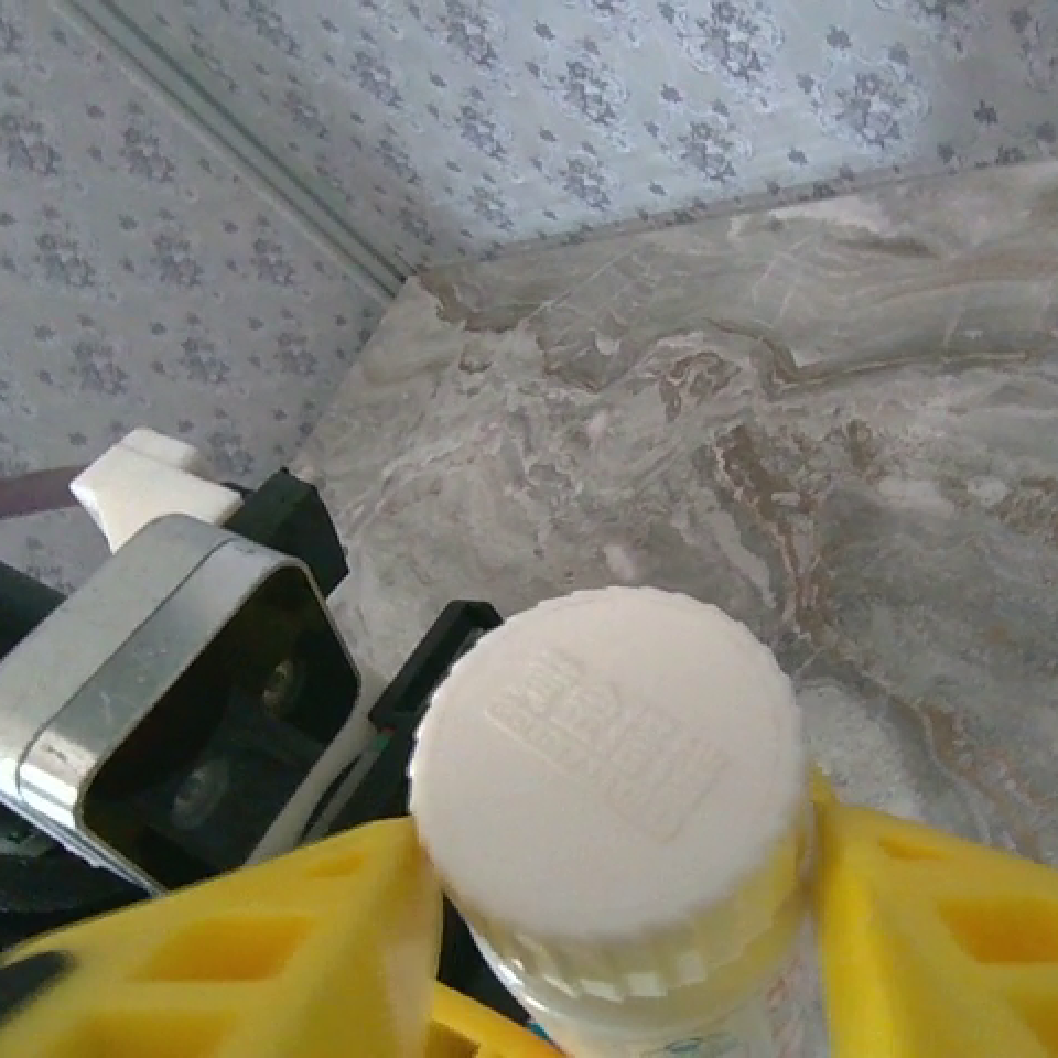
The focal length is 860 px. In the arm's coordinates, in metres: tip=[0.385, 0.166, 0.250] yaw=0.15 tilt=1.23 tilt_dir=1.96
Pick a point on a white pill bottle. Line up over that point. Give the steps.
White pill bottle: pixel (613, 805)
Spot straight below the gripper: (623, 855)
Error right in the image ≈ 0.008 m
Error up in the image ≈ -0.001 m
Image right, in the arm's axes = (cos(yaw), sin(yaw)) = (cos(0.15), sin(0.15)) = (0.989, 0.149)
Image up, in the arm's axes = (-sin(yaw), cos(yaw)) = (-0.149, 0.989)
Move = error right × image right + error up × image up = 0.008 × (0.989, 0.149) + (-0.001) × (-0.149, 0.989) = (0.008, 0.000) m
Goal = tip + move = (0.385, 0.166) + (0.008, 0.000) = (0.393, 0.166) m
Distance to move = √(0.008² + 0.000²) = 0.008 m
Lined up before the move (within 0.02 m)? 0.008 < 0.02, so yes
